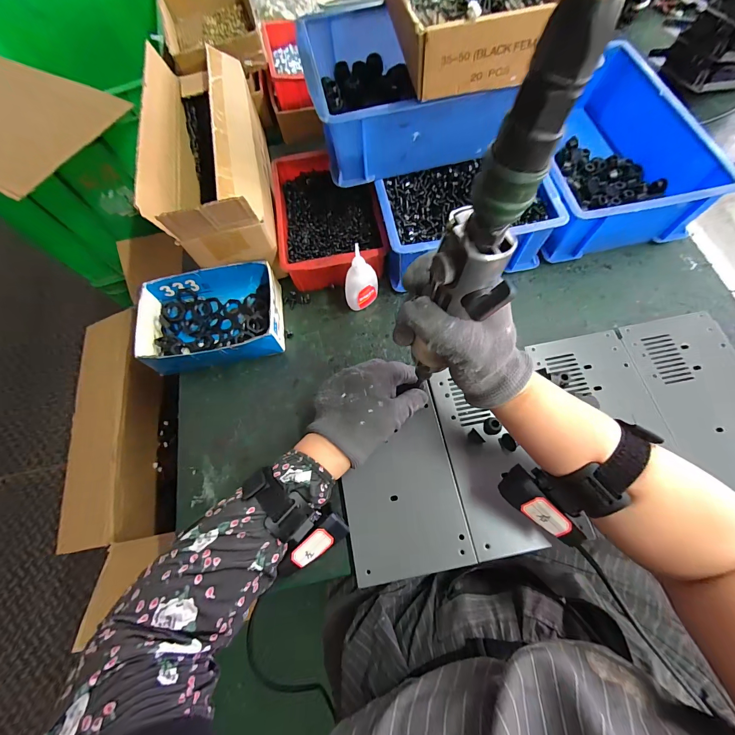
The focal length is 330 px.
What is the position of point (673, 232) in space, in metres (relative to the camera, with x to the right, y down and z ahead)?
(0.405, -0.179, 0.442)

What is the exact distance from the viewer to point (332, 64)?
447mm

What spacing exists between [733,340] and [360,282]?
1.452ft

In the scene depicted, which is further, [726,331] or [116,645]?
[726,331]

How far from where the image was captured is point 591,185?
466mm

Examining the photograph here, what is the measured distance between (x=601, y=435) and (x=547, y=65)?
233 mm

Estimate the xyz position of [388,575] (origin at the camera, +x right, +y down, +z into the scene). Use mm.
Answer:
(20, 197, 317)

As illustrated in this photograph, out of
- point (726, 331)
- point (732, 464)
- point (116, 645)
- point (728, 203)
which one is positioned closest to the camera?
point (116, 645)

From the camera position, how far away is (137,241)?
749 millimetres

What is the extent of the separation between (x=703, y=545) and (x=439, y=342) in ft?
0.70

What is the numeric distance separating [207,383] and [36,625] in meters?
1.41

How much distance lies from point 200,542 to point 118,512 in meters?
0.48

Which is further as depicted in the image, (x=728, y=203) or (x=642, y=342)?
(x=728, y=203)

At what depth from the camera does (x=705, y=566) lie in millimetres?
214

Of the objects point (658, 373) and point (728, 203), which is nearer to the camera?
point (658, 373)

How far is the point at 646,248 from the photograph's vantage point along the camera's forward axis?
1.485 ft

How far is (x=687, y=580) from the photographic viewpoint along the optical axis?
22.5cm

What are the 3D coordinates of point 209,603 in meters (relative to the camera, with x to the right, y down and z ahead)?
(-0.116, 0.174, 0.246)

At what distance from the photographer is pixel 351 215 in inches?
17.69

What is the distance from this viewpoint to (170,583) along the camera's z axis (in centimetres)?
24.2

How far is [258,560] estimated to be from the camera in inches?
10.34

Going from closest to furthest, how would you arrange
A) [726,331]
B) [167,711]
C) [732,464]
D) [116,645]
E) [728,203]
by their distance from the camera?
1. [167,711]
2. [116,645]
3. [732,464]
4. [726,331]
5. [728,203]

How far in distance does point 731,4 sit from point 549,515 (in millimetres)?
738
